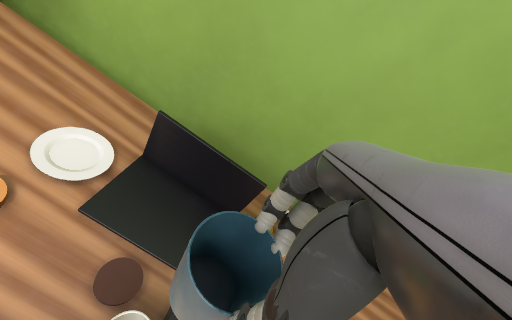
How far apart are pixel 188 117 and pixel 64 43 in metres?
0.602

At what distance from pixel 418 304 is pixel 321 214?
0.036 metres

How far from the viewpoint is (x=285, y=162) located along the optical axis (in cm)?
103.4

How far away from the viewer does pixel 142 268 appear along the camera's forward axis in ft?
1.873

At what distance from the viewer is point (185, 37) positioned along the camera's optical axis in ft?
2.767

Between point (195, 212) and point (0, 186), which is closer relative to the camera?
point (0, 186)

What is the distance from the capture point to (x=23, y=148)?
1.935ft

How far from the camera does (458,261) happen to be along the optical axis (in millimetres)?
43

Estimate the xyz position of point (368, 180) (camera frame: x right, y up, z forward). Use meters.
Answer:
(0.036, -0.007, 0.076)

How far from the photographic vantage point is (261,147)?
1.024m

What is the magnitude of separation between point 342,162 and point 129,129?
83.6cm

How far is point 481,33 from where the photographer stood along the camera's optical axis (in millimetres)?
615

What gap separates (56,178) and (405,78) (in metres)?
1.005

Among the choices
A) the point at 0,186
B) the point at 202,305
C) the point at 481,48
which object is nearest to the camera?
the point at 202,305

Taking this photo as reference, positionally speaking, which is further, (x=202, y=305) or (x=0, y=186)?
(x=0, y=186)

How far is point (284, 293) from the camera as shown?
84 mm

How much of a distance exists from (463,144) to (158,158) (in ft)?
3.229

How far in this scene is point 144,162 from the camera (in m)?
0.732

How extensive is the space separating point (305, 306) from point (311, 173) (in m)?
0.073

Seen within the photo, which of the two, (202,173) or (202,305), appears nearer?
(202,305)

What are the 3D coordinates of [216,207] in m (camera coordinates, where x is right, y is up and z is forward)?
(-0.129, -0.155, 0.772)

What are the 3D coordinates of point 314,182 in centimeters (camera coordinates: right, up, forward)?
(3.4, -1.3, 14.0)

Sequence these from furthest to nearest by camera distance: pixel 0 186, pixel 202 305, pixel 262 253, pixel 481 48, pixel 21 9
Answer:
pixel 21 9 → pixel 481 48 → pixel 0 186 → pixel 262 253 → pixel 202 305
